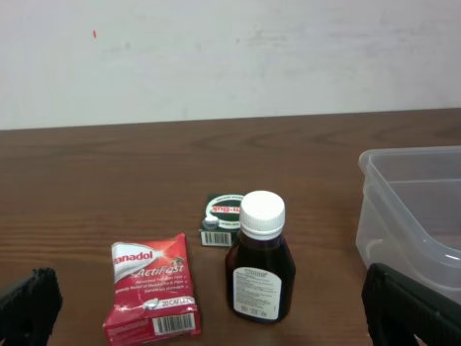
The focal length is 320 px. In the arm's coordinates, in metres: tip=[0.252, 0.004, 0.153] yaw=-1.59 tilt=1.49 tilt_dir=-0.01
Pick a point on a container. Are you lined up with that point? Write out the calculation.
Container: at (434, 188)
Spot straight below the gripper: below the image
Offset right in the image ~ 0.213 m
Offset up in the image ~ 0.185 m
Image right, in the arm's axes = (cos(yaw), sin(yaw)) = (cos(-1.59), sin(-1.59)) = (-0.019, -1.000)
Image up, in the arm's axes = (-sin(yaw), cos(yaw)) = (1.000, -0.019)
Move = offset right * image right + offset up * image up = 0.213 * (-0.019, -1.000) + 0.185 * (1.000, -0.019) = (0.181, -0.217) m
Target = tip + move = (0.252, 0.004) + (0.181, -0.217) = (0.433, -0.213) m
Length of the move = sqrt(0.181**2 + (-0.217)**2) = 0.283 m
Lined up (within 0.02 m)? 0.283 >= 0.02, so no
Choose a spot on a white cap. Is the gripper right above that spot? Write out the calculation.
White cap: at (261, 204)
Spot straight below the gripper: below the image
Offset right in the image ~ 0.036 m
Offset up in the image ~ 0.107 m
Image right, in the arm's axes = (cos(yaw), sin(yaw)) = (cos(-1.59), sin(-1.59)) = (-0.019, -1.000)
Image up, in the arm's axes = (-sin(yaw), cos(yaw)) = (1.000, -0.019)
Move = offset right * image right + offset up * image up = 0.036 * (-0.019, -1.000) + 0.107 * (1.000, -0.019) = (0.106, -0.038) m
Target = tip + move = (0.252, 0.004) + (0.106, -0.038) = (0.358, -0.034) m
Length of the move = sqrt(0.106**2 + (-0.038)**2) = 0.113 m
Lined up (within 0.02 m)? 0.113 >= 0.02, so no
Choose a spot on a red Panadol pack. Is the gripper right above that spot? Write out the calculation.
Red Panadol pack: at (153, 314)
Spot straight below the gripper: below the image
Offset right in the image ~ -0.043 m
Offset up in the image ~ 0.083 m
Image right, in the arm's axes = (cos(yaw), sin(yaw)) = (cos(-1.59), sin(-1.59)) = (-0.019, -1.000)
Image up, in the arm's axes = (-sin(yaw), cos(yaw)) = (1.000, -0.019)
Move = offset right * image right + offset up * image up = -0.043 * (-0.019, -1.000) + 0.083 * (1.000, -0.019) = (0.084, 0.041) m
Target = tip + move = (0.252, 0.004) + (0.084, 0.041) = (0.336, 0.045) m
Length of the move = sqrt(0.084**2 + 0.041**2) = 0.093 m
Lined up (within 0.02 m)? 0.093 >= 0.02, so no
